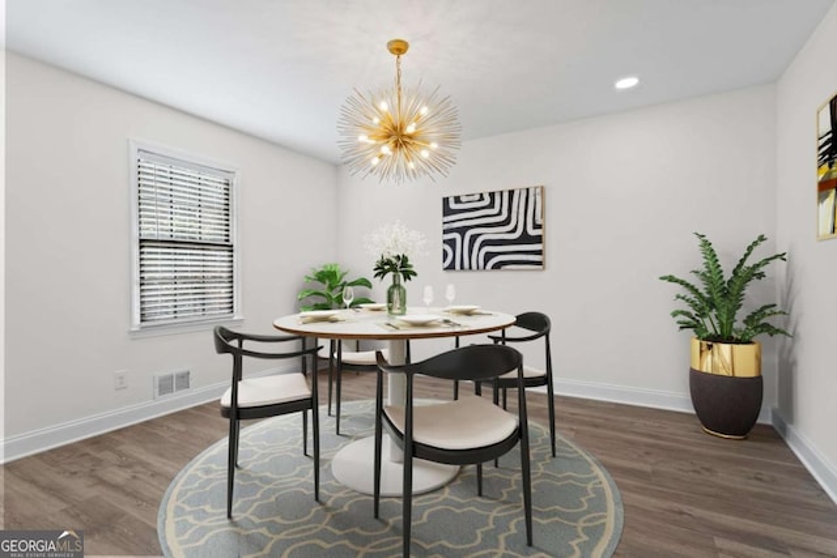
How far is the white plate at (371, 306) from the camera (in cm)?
303.5
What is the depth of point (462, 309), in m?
2.676
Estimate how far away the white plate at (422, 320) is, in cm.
215.4
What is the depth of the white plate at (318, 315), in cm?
248.3
